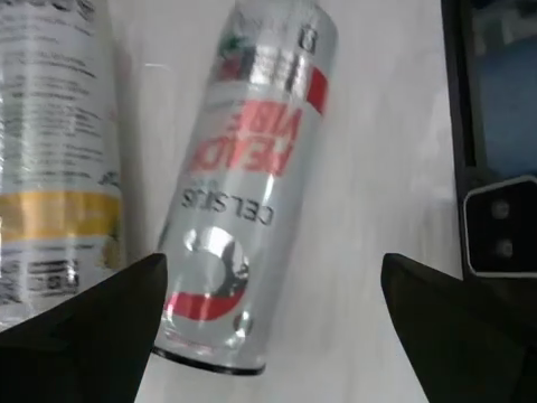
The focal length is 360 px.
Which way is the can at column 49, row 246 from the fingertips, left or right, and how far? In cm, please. Left by 7.8 cm.
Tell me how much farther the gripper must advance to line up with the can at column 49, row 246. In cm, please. 2.0 cm.
